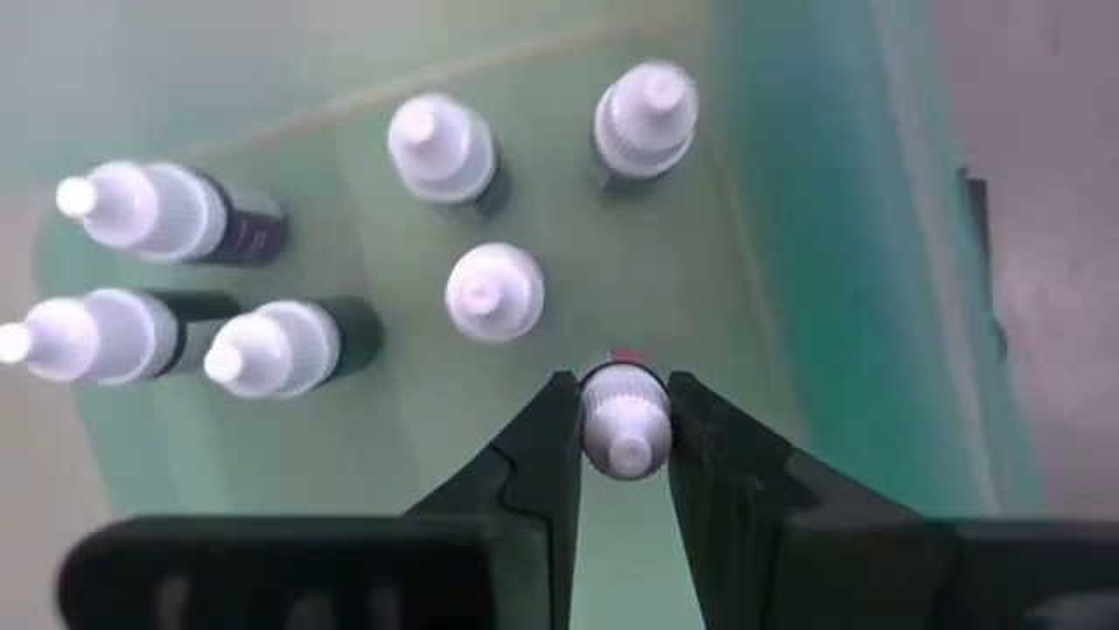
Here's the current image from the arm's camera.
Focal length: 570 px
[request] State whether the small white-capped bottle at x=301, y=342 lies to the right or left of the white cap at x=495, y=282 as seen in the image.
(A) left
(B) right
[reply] A
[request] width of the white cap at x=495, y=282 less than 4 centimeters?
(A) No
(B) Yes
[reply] B
